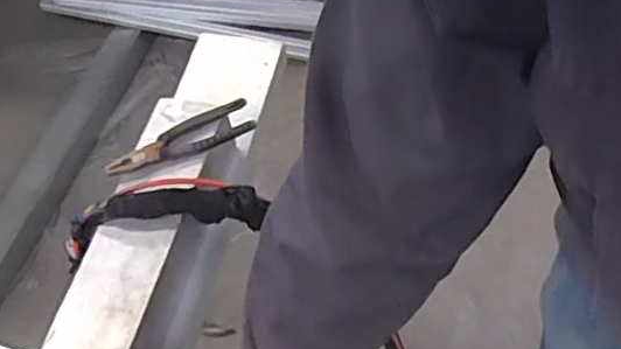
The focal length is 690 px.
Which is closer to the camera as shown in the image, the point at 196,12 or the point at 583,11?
the point at 583,11

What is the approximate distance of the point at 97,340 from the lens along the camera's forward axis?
0.817m

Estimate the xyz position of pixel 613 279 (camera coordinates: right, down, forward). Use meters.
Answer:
(0.144, 0.050, 0.323)

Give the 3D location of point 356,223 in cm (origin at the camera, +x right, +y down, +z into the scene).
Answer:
(2.9, 3.0, 43.0)

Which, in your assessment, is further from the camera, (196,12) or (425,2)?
(196,12)

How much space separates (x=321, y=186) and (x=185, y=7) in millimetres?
1489

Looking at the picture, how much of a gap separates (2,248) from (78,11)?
0.641 m

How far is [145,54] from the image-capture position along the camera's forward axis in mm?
1759

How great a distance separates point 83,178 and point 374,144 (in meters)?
1.406

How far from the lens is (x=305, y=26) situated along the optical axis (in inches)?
71.08

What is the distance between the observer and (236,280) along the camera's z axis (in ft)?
4.530

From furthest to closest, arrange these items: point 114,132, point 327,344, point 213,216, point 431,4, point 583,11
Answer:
point 114,132, point 213,216, point 327,344, point 431,4, point 583,11

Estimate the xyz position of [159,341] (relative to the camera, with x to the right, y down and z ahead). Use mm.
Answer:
(-178, 198, 872)

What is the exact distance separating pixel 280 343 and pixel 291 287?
0.042 meters

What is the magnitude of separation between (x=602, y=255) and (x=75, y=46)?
5.871ft

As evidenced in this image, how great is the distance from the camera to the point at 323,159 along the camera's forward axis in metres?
0.433

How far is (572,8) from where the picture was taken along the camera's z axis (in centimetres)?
21.6

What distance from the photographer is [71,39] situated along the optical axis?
6.254 ft

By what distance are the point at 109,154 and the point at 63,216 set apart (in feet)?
0.587

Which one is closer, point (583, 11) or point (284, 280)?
point (583, 11)

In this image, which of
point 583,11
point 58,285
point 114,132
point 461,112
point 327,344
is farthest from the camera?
point 114,132

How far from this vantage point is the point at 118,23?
5.916 ft

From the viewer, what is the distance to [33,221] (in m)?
1.597
